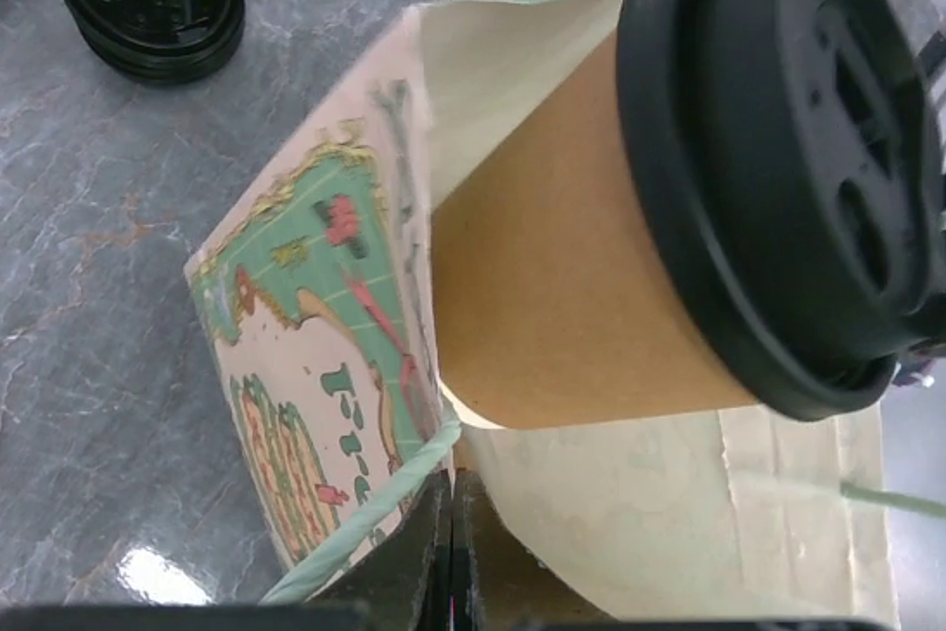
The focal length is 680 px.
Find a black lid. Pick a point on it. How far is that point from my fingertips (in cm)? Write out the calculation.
Where the fingertips would meet: pixel (453, 488), depth ≈ 14.9 cm
Black lid: pixel (158, 33), depth ≈ 35.5 cm
Forward = object depth - fingertip depth = 35.5 - 14.9 = 20.6 cm
Right of the fingertips ≈ -15.9 cm
Down from the fingertips ≈ -21.4 cm
Total distance = √(forward² + right² + down²) = √(20.6² + (-15.9)² + (-21.4)²) = 33.7 cm
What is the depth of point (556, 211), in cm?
12.1
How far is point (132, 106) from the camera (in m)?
0.382
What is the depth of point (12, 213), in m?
0.360
